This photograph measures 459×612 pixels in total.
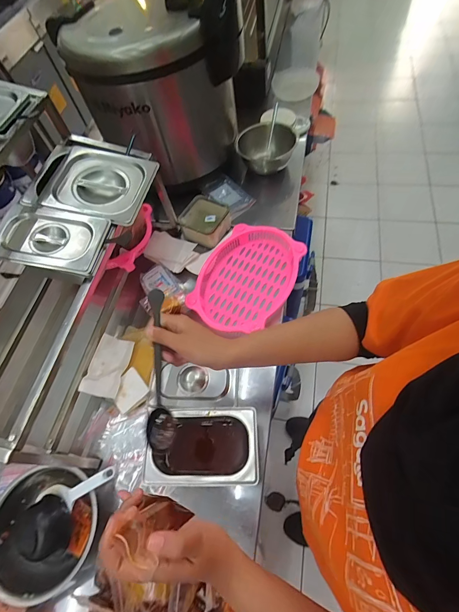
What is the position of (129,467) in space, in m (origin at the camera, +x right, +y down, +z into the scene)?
(-0.178, 0.288, 0.563)

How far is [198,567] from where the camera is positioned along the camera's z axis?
0.287 m

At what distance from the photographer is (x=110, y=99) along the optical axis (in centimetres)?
71.9

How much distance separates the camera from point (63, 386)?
27.78 inches

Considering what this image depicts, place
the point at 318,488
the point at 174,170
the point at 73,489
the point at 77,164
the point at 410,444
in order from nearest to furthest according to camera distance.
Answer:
the point at 410,444
the point at 318,488
the point at 73,489
the point at 77,164
the point at 174,170

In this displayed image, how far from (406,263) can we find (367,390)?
1617 mm

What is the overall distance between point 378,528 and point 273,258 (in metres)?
0.592

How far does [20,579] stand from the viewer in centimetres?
49.4

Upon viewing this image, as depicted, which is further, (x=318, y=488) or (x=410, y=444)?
(x=318, y=488)

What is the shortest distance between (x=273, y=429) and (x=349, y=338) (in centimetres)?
102.4

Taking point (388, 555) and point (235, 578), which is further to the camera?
point (235, 578)

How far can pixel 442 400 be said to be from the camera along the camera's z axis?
227 millimetres

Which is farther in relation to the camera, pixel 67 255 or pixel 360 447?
pixel 67 255

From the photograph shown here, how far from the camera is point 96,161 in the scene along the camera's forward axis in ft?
2.028

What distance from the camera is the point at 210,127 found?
33.01 inches

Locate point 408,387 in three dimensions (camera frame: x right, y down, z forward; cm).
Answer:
(14.5, 6.6, 25.5)

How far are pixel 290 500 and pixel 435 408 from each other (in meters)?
1.216

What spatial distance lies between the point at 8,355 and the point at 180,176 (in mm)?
614

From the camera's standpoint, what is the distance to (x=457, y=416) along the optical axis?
214 mm

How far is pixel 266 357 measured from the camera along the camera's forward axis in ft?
1.443

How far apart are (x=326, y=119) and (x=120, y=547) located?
2.201m

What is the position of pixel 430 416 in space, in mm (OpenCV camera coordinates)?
(146, 80, 230)

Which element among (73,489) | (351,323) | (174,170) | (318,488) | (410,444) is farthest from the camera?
(174,170)
